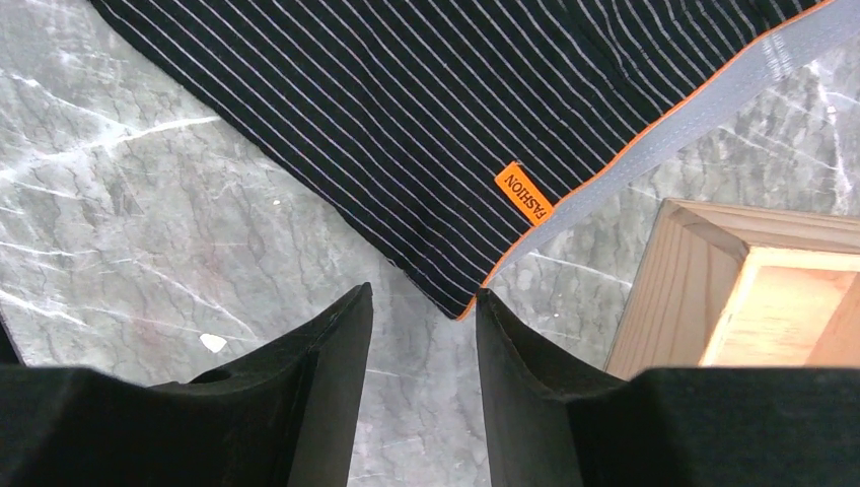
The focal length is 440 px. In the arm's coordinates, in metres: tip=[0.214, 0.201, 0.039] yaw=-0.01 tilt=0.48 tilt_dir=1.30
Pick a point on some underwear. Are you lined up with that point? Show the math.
Underwear: pixel (463, 116)
Spot straight below the gripper: (415, 264)
Offset right in the picture ≈ 0.018 m
Offset up in the picture ≈ 0.055 m
Picture right, in the arm's axes = (cos(yaw), sin(yaw)) = (cos(-0.01), sin(-0.01)) = (1.000, -0.010)
Picture up, in the arm's axes = (-sin(yaw), cos(yaw)) = (0.010, 1.000)
Move = offset right × picture right + offset up × picture up = 0.018 × (1.000, -0.010) + 0.055 × (0.010, 1.000) = (0.019, 0.055) m
Goal = tip + move = (0.214, 0.201) + (0.019, 0.055) = (0.233, 0.256) m
Distance to move = √(0.019² + 0.055²) = 0.058 m
Lined up (within 0.02 m)? 0.058 ≥ 0.02, so no
